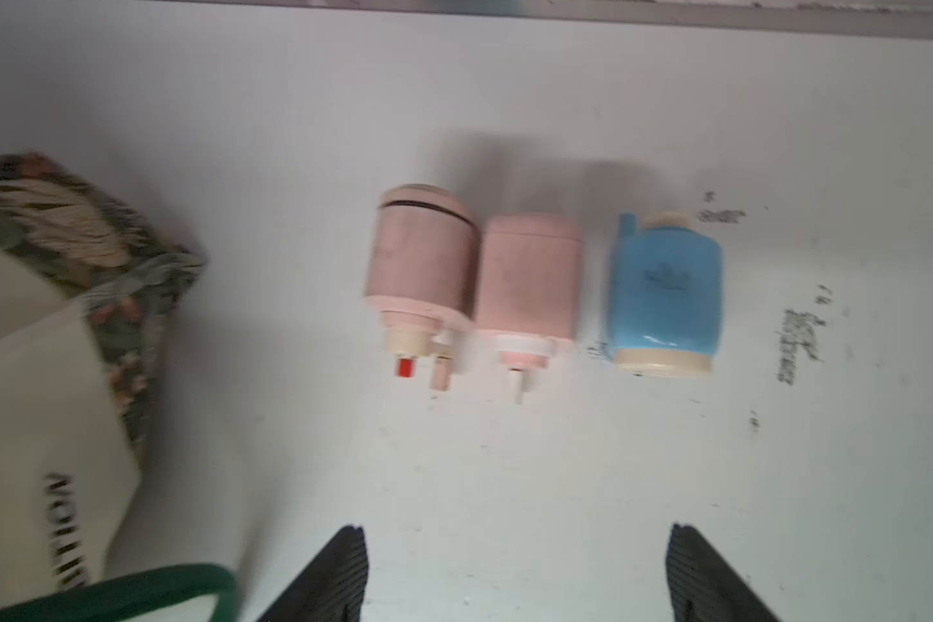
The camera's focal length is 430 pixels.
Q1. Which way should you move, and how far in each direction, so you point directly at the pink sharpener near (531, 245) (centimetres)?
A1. 0.6 centimeters right, then 1.1 centimeters up

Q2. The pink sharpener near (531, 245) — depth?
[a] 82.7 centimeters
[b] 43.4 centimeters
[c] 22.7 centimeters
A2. c

